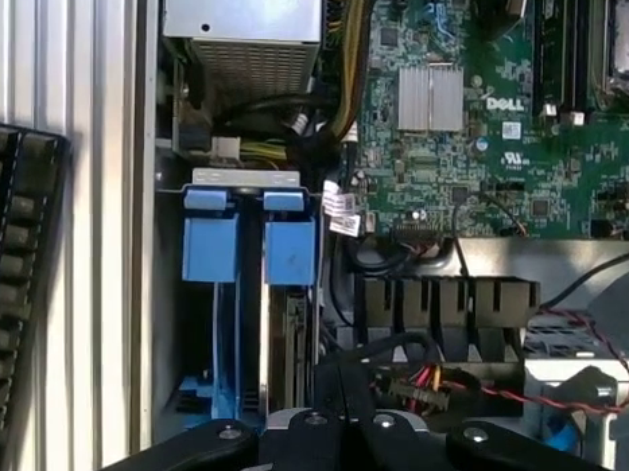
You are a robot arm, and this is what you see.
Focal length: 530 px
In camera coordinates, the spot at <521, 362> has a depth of 0.30 metres.
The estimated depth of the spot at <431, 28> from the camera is 0.36 metres.
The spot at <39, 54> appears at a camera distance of 0.37 metres.
